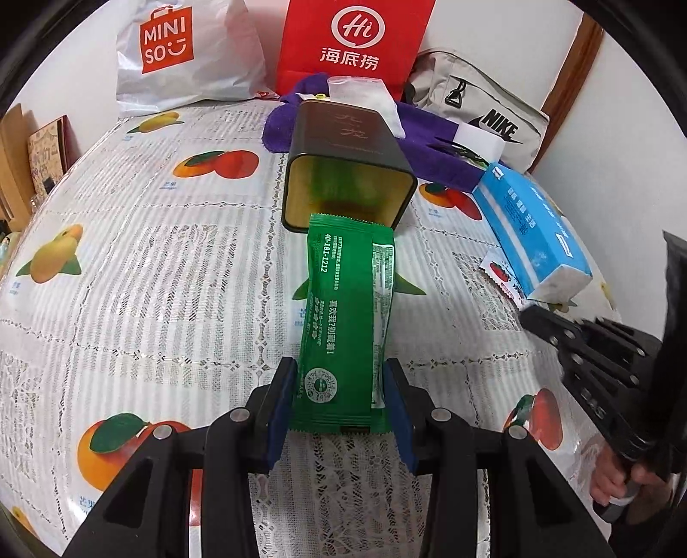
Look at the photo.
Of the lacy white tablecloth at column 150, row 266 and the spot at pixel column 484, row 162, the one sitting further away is the spot at pixel column 484, row 162.
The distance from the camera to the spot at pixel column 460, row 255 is 8 in.
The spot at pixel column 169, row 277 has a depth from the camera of 5 in.
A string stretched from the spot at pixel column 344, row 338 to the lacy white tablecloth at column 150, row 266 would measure 5 in.
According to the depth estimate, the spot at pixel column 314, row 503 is 4 in from the camera.
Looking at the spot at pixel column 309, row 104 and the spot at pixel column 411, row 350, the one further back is the spot at pixel column 309, row 104.
